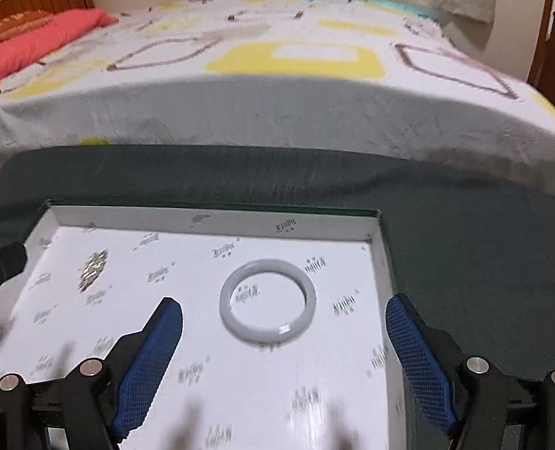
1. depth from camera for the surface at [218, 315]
Roughly 22.5 cm.
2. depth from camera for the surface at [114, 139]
Roughly 45.3 cm.
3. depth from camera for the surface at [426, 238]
Roughly 28.3 cm.
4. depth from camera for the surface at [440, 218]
Roughly 30.4 cm.
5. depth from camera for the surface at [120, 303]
Roughly 23.0 cm.
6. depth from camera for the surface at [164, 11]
Roughly 126.2 cm.
